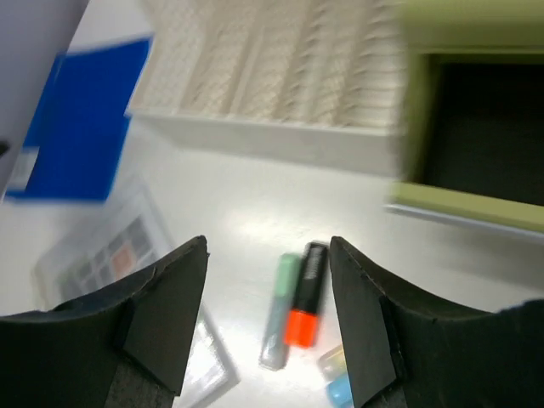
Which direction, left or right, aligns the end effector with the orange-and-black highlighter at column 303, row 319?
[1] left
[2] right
2
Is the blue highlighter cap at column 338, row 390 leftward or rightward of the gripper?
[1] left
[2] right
2
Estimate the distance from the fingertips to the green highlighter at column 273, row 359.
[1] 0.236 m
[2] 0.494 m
1
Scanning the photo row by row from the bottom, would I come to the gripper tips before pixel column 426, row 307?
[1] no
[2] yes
1
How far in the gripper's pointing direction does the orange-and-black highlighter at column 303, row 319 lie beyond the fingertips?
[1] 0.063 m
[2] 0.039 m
2
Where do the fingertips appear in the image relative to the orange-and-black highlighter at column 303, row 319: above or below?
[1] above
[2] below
1
